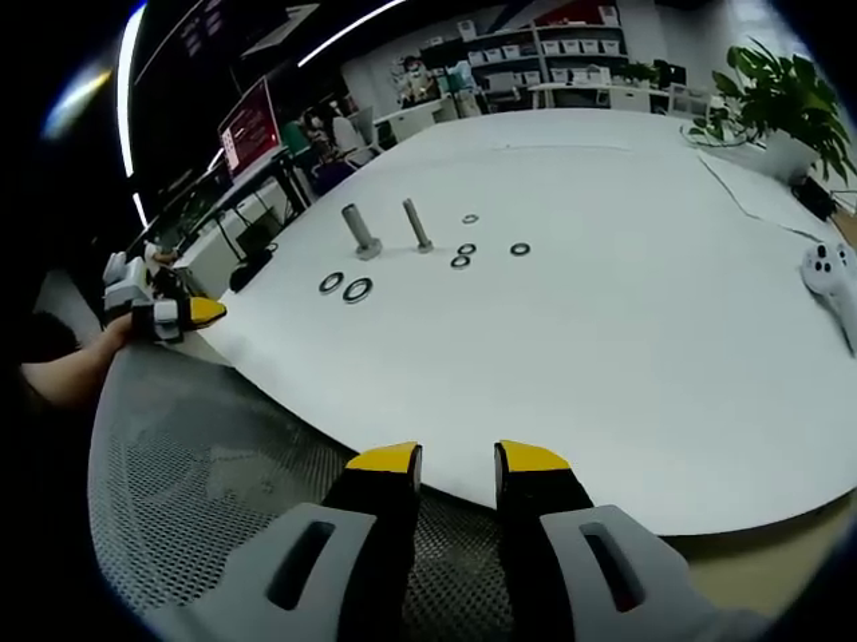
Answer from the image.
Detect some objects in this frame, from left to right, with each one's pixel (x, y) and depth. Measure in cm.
- computer monitor: [249, 130], 53.0 cm
- metal washer: [330, 284], 31.7 cm

